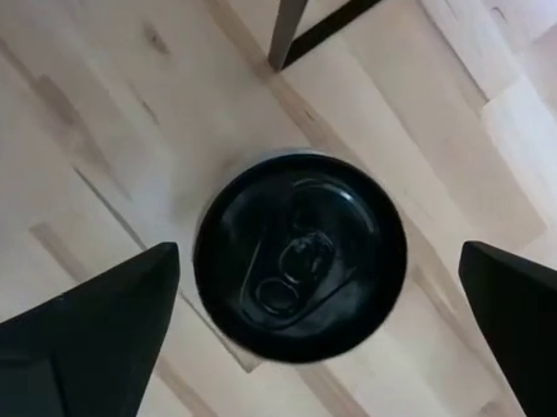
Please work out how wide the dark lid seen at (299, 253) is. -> My estimate is 5.3 centimetres.
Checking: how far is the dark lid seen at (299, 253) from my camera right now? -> Estimated at 10.4 centimetres.
